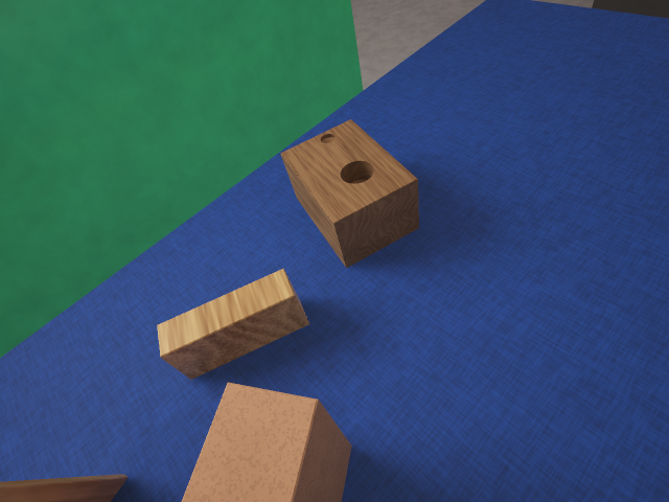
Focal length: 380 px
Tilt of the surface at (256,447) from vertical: 90 degrees
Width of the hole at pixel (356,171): 3cm
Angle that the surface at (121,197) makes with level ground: 90 degrees
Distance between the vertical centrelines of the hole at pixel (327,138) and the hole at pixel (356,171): 6cm
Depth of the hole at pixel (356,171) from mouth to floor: 2cm
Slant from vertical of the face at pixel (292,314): 0 degrees
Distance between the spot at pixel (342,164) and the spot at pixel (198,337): 19cm
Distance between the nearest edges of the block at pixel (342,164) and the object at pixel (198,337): 5cm
